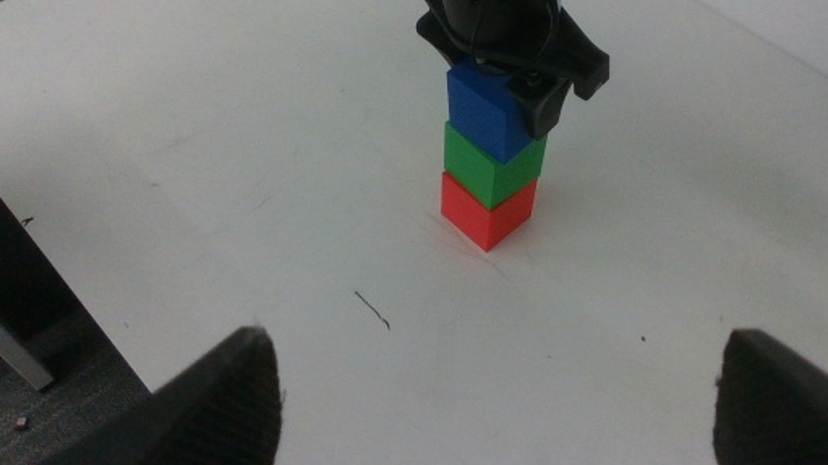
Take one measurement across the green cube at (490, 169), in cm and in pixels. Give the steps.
Real size ≈ 6.6 cm
Opposite edges: (444, 162), (537, 177)
Size in pixels = √((537 - 444)² + (177 - 162)²) = 94 px
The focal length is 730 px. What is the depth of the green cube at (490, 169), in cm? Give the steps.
Depth = focal length × real size / size in pixels = 730 × 6.6 / 94 = 51.3 cm
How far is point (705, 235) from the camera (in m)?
0.568
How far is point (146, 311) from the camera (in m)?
0.506
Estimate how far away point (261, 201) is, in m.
0.565
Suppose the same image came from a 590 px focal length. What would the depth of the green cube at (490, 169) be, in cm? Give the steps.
Depth = focal length × real size / size in pixels = 590 × 6.6 / 94 = 41.4 cm
